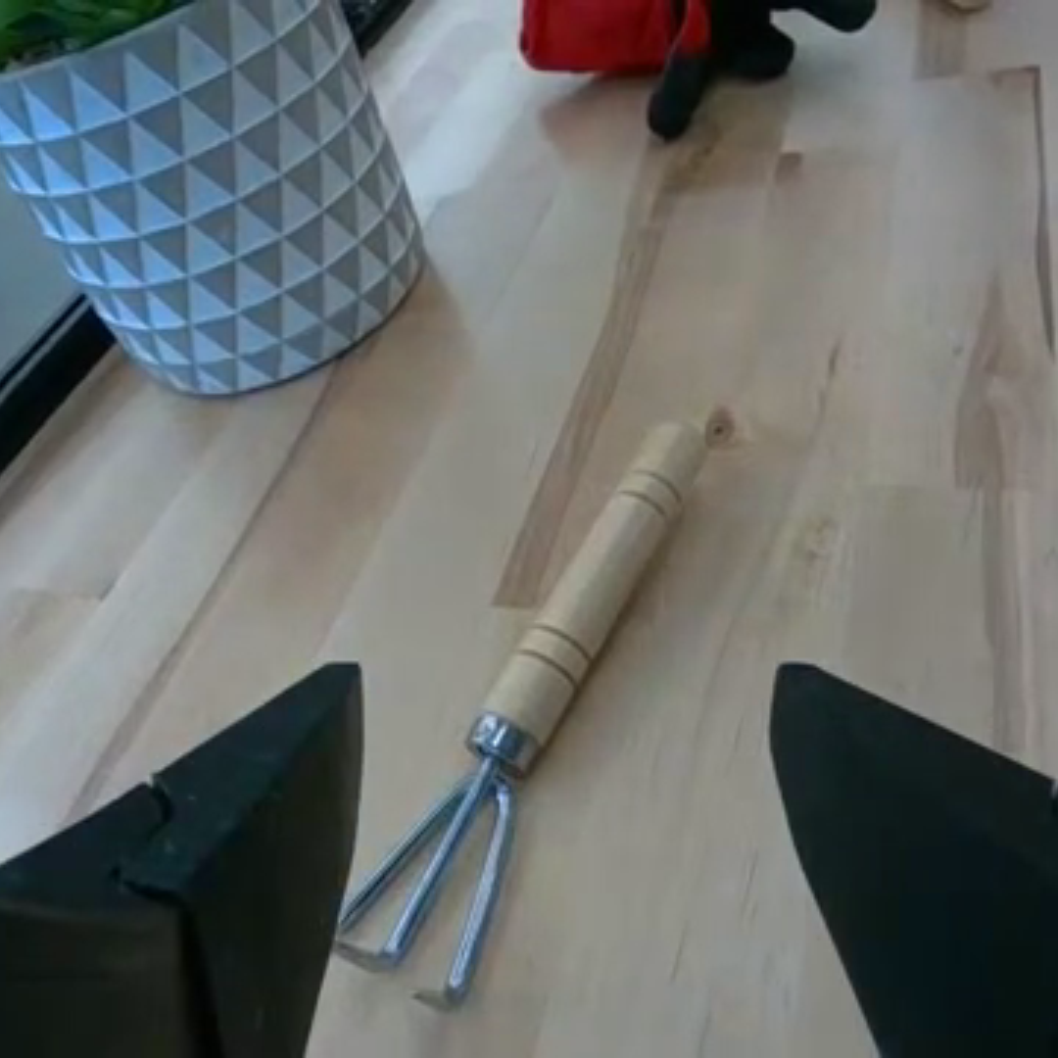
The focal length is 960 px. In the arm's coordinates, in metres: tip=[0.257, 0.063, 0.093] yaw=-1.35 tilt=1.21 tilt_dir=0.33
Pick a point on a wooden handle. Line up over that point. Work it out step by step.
Wooden handle: at (545, 671)
Where the gripper would land: (683, 1027)
Error right in the picture ~ -0.018 m
Error up in the picture ~ 0.071 m
Picture right, in the arm's axes = (cos(yaw), sin(yaw)) = (cos(-1.35), sin(-1.35)) = (0.219, -0.976)
Picture up, in the arm's axes = (-sin(yaw), cos(yaw)) = (0.976, 0.219)
Move = error right * picture right + error up * picture up = -0.018 * (0.219, -0.976) + 0.071 * (0.976, 0.219) = (0.065, 0.033) m
Goal = tip + move = (0.257, 0.063) + (0.065, 0.033) = (0.322, 0.096) m
Length of the move = sqrt(0.065**2 + 0.033**2) = 0.073 m
Lined up before moving (within 0.02 m)? 0.073 >= 0.02, so no
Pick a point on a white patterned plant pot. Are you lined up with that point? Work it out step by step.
White patterned plant pot: at (192, 145)
Where the gripper would land: (683, 1027)
Error right in the picture ~ -0.101 m
Error up in the picture ~ 0.229 m
Picture right, in the arm's axes = (cos(yaw), sin(yaw)) = (cos(-1.35), sin(-1.35)) = (0.219, -0.976)
Picture up, in the arm's axes = (-sin(yaw), cos(yaw)) = (0.976, 0.219)
Move = error right * picture right + error up * picture up = -0.101 * (0.219, -0.976) + 0.229 * (0.976, 0.219) = (0.201, 0.149) m
Goal = tip + move = (0.257, 0.063) + (0.201, 0.149) = (0.458, 0.212) m
Length of the move = sqrt(0.201**2 + 0.149**2) = 0.250 m
Lined up (within 0.02 m)? 0.250 >= 0.02, so no
